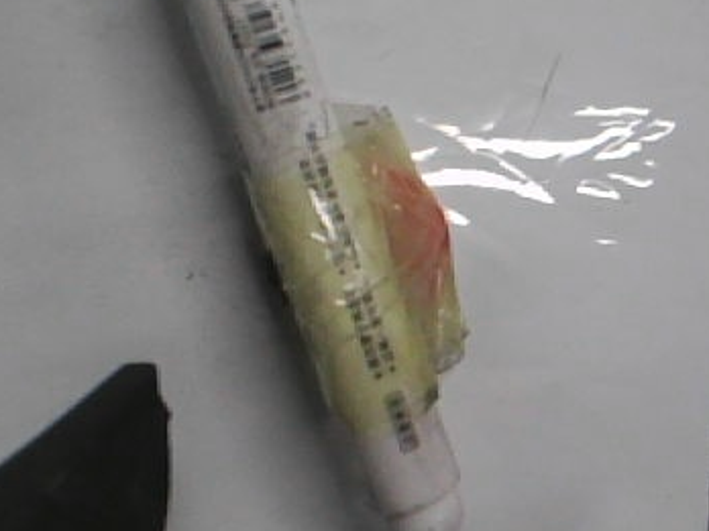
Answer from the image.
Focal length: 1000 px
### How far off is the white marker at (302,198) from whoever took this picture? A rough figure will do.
6 inches

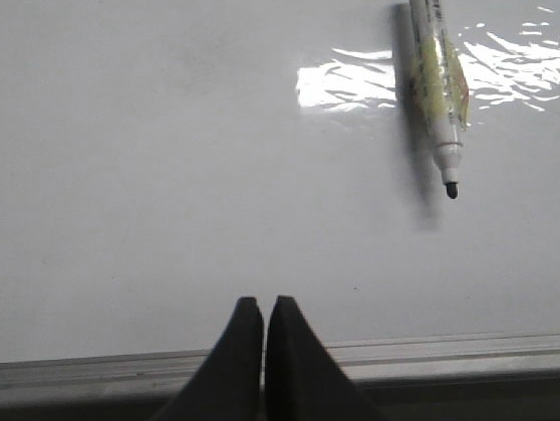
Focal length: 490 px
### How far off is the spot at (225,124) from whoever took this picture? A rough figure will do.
10 inches

